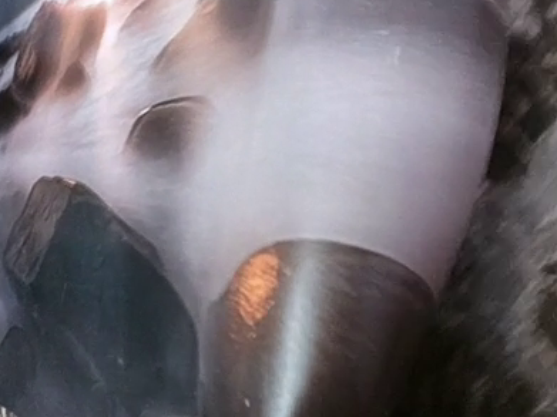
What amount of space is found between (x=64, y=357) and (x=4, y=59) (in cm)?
14.9

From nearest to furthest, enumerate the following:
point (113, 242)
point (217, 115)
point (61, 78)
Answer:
point (217, 115) → point (113, 242) → point (61, 78)

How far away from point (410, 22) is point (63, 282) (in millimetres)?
144

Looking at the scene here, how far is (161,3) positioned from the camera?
5.42 inches

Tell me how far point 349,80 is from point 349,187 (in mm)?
18

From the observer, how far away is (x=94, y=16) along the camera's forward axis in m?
0.160

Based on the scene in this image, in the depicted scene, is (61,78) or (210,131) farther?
(61,78)

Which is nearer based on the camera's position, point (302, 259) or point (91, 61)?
point (302, 259)

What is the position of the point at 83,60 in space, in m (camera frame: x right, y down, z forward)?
(-0.071, -0.053, 0.162)

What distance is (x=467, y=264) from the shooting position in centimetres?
8.9

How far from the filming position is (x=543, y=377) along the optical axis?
0.259 feet

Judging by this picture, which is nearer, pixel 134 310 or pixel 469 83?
pixel 469 83

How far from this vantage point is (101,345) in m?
0.147

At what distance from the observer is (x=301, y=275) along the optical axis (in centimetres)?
7.5

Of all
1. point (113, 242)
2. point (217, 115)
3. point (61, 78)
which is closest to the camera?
point (217, 115)

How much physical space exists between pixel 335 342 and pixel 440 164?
3.2 centimetres

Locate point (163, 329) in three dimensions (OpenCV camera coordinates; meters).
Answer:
(-0.032, 0.033, 0.129)

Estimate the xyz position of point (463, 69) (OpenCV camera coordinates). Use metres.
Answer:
(0.031, -0.023, 0.075)

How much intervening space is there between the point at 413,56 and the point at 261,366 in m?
0.056

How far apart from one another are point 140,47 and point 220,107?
0.044 m

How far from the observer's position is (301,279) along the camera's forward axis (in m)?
0.075

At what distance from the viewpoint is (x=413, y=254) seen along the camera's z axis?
73 mm

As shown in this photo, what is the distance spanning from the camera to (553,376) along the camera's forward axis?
0.255 feet
